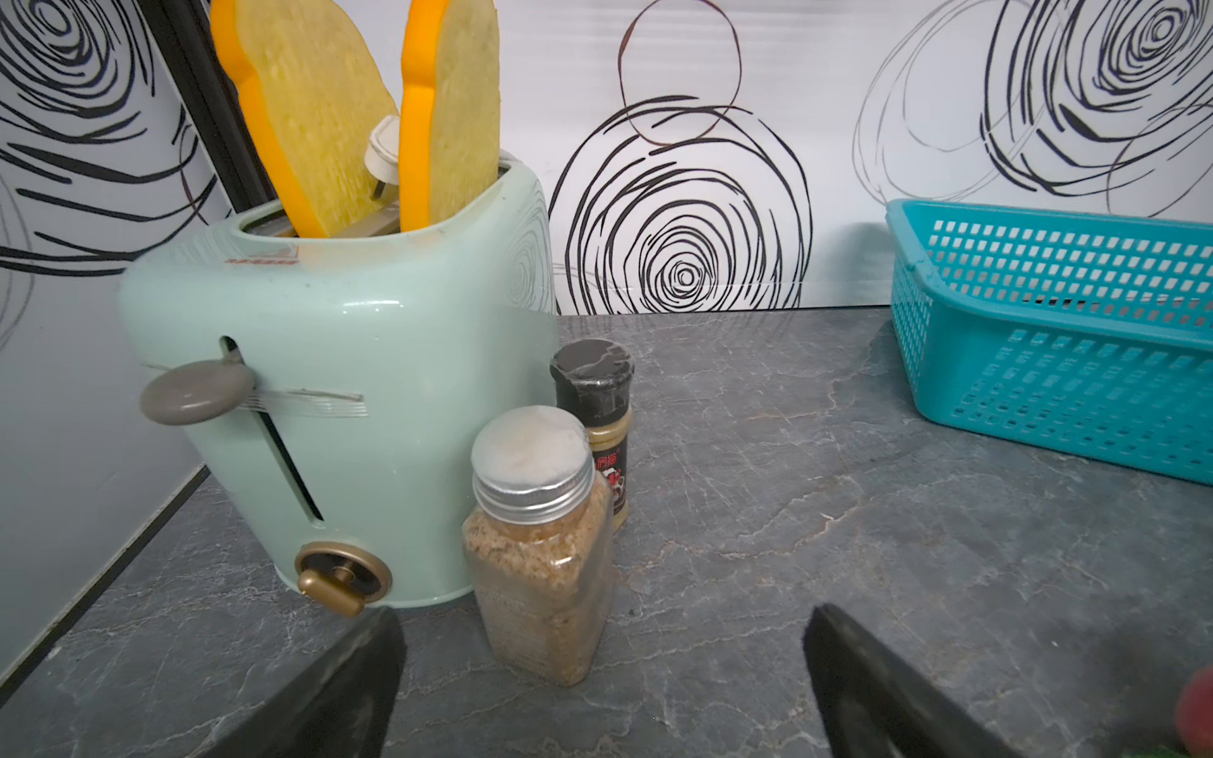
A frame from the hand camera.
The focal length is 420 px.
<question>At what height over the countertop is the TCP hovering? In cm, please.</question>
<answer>12.2 cm</answer>
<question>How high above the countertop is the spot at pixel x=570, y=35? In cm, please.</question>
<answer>23.6 cm</answer>
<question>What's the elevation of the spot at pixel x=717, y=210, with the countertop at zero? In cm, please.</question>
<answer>8.6 cm</answer>
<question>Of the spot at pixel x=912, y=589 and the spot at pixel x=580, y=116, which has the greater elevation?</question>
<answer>the spot at pixel x=580, y=116</answer>
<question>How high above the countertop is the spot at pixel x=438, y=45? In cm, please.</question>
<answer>22.3 cm</answer>
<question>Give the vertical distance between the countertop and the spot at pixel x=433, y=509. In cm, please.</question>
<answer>8.1 cm</answer>
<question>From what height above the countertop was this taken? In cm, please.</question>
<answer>21.8 cm</answer>
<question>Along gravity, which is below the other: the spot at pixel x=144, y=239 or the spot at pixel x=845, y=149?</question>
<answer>the spot at pixel x=144, y=239</answer>
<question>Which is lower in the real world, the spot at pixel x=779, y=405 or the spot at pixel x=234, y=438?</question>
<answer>the spot at pixel x=779, y=405</answer>
